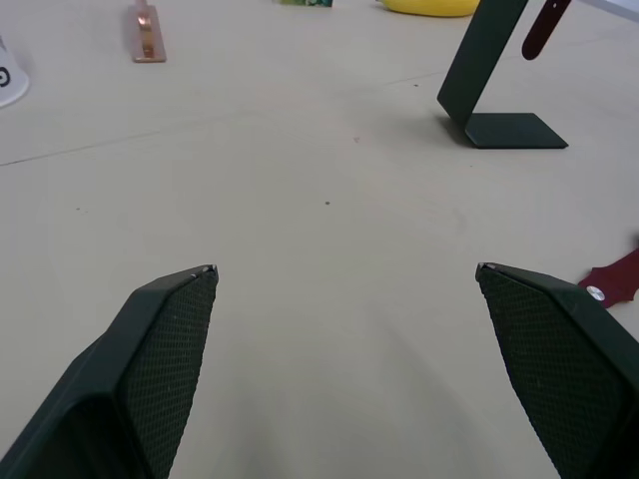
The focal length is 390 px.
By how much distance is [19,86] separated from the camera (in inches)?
12.09

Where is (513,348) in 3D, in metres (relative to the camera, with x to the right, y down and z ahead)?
(0.044, 0.024, 0.085)

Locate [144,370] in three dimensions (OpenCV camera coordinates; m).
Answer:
(-0.027, 0.021, 0.062)

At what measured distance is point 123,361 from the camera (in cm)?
5.9

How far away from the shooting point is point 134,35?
0.407 meters

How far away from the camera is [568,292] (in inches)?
2.85

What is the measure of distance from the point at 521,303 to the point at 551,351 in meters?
0.012

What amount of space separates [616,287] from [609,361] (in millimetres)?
215

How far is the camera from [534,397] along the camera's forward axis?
0.254 feet

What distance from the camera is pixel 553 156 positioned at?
348mm

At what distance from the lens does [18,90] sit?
12.03 inches

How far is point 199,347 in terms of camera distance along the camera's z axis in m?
0.089

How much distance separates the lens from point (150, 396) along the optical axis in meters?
0.063

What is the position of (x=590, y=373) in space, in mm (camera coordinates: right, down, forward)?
(45, 22, 62)

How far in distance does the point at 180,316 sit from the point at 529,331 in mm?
71
